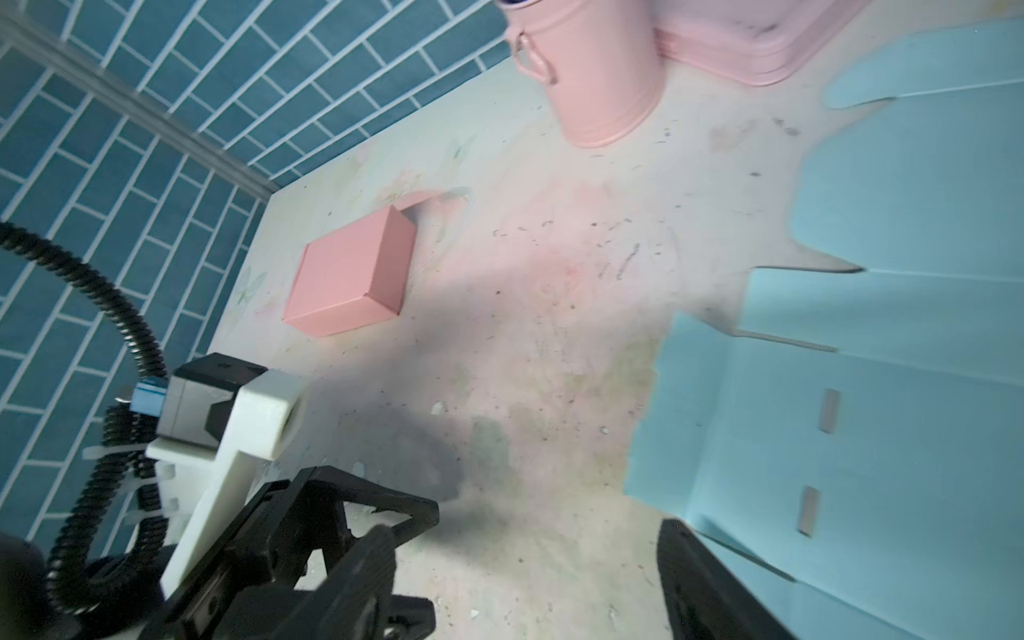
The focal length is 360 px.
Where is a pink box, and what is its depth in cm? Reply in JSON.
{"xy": [353, 268], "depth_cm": 38.0}
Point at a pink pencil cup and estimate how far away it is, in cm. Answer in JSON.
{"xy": [588, 47], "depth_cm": 24.4}
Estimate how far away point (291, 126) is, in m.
0.626
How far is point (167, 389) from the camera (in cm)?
15.3
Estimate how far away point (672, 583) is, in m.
0.083
